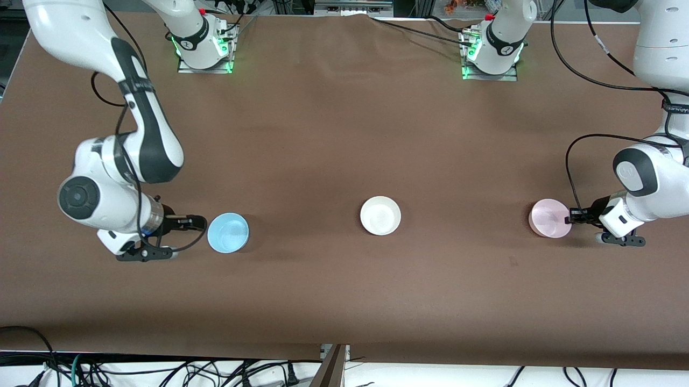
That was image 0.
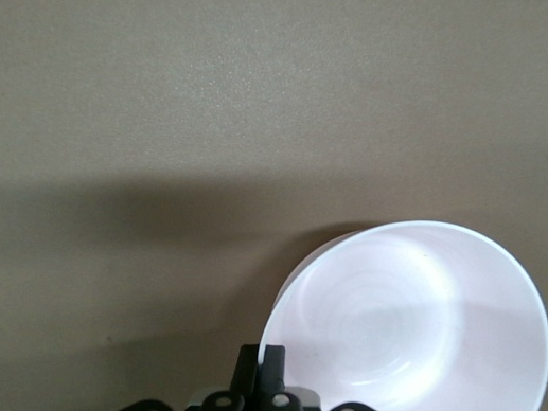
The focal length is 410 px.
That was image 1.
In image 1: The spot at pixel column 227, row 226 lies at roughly 18cm from the camera.
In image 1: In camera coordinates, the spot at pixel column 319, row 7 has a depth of 17cm.
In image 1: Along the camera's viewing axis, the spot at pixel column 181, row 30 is 17cm out.
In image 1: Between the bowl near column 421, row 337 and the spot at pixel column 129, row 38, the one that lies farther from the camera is the bowl near column 421, row 337.
